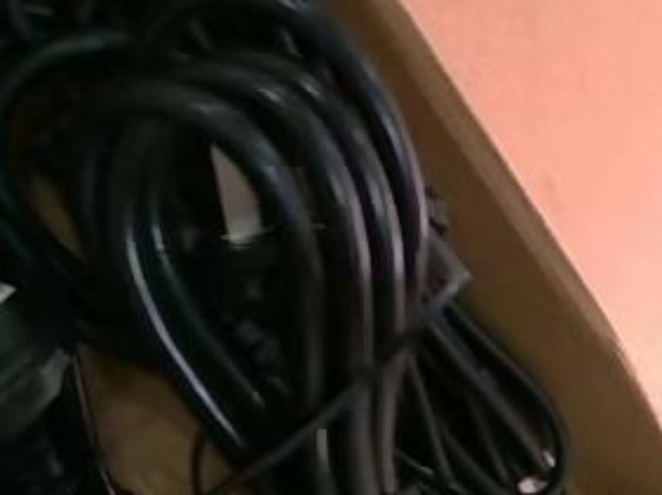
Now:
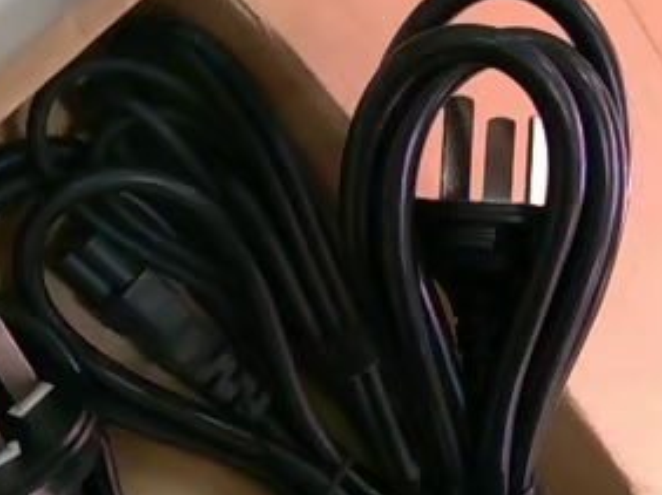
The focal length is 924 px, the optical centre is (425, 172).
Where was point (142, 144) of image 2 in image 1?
[135, 4]
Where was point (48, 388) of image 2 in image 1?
[8, 291]
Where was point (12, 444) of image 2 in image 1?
out of view
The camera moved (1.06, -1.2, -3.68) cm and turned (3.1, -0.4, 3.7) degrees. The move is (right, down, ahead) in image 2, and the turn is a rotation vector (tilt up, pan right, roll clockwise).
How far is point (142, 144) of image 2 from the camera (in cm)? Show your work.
In image 1: (135, 4)
Lens distortion: small
Corrected for the turn = (135, 4) rotated by (-3.1, 0.4, -3.7) degrees = (136, 74)
Shift in y = 74 − 144 = -70 px
Pixels from centre = 74 − 172 = -98 px
Depth = (focal length × move down − pixels from centre × move ahead) / shift = (924 × (-1.2) − (-98) × (-3.68)) / (-70) = (-1108.8 − 360.64) / (-70) = -1469.44 / (-70) = 21.0 cm
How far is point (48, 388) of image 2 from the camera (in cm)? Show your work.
In image 1: (8, 291)
Lens distortion: small
Corrected for the turn = (8, 291) rotated by (-3.1, 0.4, -3.7) degrees = (22, 368)
Shift in x = 22 − 48 = -26 px
Pixels from centre = 22 − 425 = -403 px
Depth = (focal length × move right − pixels from centre × move ahead) / shift = (924 × 1.06 − (-403) × (-3.68)) / (-26) = (979.44 − 1483.04) / (-26) = -503.6 / (-26) = 19.4 cm
